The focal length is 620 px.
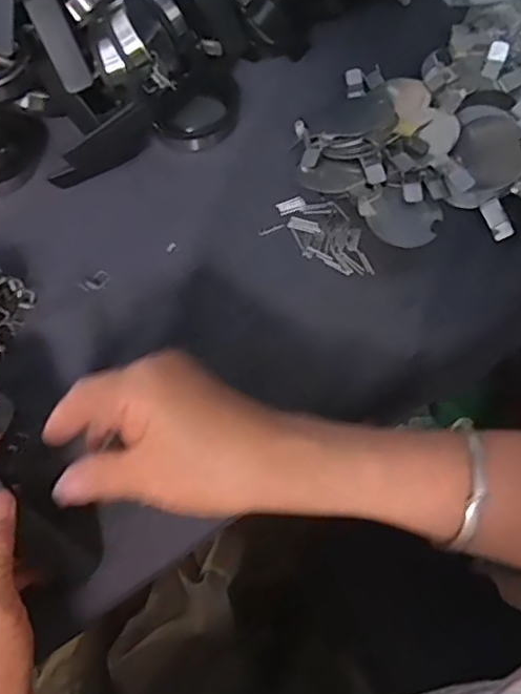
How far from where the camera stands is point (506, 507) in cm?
30.3

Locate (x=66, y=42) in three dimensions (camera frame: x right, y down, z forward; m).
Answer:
(-0.135, -0.213, 0.429)

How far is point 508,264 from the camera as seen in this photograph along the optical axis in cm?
42.7

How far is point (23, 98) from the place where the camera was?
18.20 inches

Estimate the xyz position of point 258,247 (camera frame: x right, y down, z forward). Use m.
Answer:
(-0.001, -0.071, 0.439)

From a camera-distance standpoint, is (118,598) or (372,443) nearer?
(372,443)

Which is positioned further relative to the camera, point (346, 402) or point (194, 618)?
point (194, 618)

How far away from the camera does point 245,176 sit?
0.478 m

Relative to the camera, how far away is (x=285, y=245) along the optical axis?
0.439 meters

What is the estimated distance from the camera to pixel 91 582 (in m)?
0.343

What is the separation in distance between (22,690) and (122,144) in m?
0.337

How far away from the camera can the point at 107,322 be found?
0.410 meters

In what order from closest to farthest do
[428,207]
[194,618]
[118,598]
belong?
[118,598]
[428,207]
[194,618]

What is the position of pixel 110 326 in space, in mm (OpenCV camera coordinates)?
(-98, -14, 408)

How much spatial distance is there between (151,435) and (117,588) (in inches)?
4.77

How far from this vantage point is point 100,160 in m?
0.446

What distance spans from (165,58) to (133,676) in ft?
1.576

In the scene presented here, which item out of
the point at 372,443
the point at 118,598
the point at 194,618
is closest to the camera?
the point at 372,443

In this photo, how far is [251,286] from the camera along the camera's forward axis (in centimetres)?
42.5

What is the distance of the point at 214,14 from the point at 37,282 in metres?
0.249

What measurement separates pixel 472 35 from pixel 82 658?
63.4 cm

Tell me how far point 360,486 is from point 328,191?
0.812 ft

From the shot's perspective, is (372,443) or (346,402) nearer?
(372,443)
